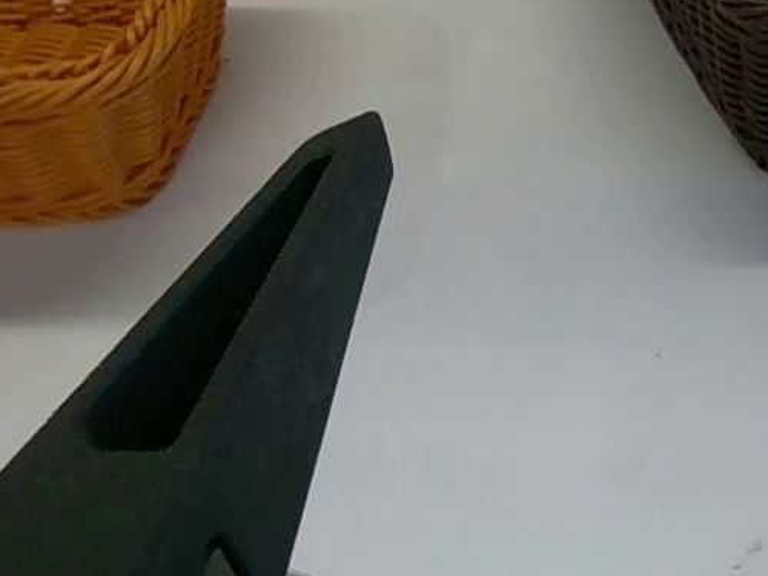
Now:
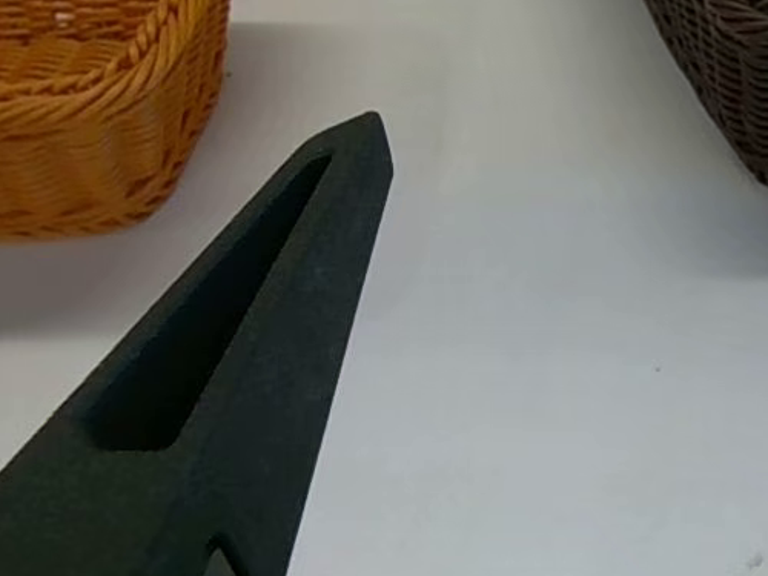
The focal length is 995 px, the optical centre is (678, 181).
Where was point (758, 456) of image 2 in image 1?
[757, 443]
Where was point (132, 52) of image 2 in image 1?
[130, 37]
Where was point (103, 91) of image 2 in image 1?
[101, 76]
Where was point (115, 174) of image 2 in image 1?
[114, 159]
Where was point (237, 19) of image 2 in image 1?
[235, 4]
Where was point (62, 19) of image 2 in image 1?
[59, 4]
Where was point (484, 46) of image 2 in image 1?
[483, 32]
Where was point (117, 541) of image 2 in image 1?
on the gripper
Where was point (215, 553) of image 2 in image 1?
on the gripper
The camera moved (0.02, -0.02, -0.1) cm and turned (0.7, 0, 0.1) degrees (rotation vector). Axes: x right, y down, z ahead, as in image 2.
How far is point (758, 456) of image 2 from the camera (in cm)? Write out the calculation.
Same point in image 1: (757, 443)
Lens distortion: small
Without the rotation = (757, 443) rotated by (-0.7, 0, -0.1) degrees = (758, 456)
Parallax in x = 758 − 758 = 0 px, too small to triangulate
Estimated depth ≈ 31.3 cm
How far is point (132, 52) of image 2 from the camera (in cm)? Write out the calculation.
Same point in image 1: (130, 37)
Lens distortion: small
Without the rotation = (130, 37) rotated by (-0.7, 0, -0.1) degrees = (131, 50)
Parallax in y = 50 − 52 = -2 px, too small to triangulate
Estimated depth ≈ 34.6 cm
